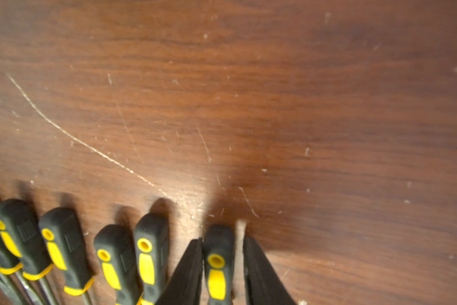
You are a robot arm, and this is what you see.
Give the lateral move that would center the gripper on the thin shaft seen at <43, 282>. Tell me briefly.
14.4 cm left, more or less.

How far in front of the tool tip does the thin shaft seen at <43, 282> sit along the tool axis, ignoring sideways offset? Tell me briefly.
1.9 cm more.

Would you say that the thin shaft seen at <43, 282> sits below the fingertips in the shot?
Yes.

